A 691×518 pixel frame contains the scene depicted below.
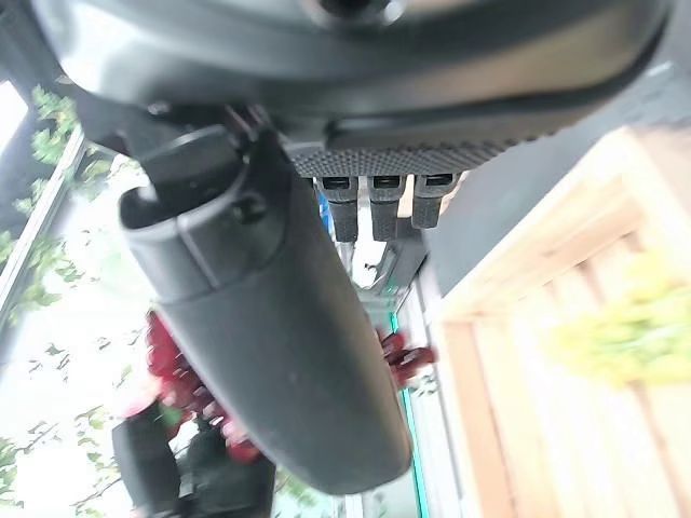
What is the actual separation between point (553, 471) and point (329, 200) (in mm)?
573

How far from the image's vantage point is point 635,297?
1.020ft

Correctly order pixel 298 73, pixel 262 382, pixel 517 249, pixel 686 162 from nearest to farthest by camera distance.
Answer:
pixel 298 73
pixel 262 382
pixel 686 162
pixel 517 249

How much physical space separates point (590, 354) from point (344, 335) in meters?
0.411

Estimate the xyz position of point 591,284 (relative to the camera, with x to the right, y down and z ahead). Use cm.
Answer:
(30.4, 1.9, 40.3)

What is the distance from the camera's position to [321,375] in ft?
0.219

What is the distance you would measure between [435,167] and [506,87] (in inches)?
1.75

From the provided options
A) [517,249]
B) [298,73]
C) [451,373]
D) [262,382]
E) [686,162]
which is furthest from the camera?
[451,373]

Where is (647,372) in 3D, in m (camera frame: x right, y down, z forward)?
(0.291, 0.101, 0.312)

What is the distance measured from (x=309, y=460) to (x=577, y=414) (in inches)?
20.27

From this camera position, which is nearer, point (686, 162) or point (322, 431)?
point (322, 431)

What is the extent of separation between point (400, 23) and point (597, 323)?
1.392 feet

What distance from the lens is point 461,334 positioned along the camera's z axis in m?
0.578

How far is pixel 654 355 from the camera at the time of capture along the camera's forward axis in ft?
0.970

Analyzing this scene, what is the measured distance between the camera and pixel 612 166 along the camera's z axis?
240mm

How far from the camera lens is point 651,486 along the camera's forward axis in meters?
0.346

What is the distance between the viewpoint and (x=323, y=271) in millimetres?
64

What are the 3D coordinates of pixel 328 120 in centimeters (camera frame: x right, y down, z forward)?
(-0.3, -2.4, 5.3)

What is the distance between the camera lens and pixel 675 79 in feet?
0.975

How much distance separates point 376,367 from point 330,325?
0.77 inches

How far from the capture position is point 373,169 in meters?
0.093

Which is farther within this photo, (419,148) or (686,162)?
(686,162)
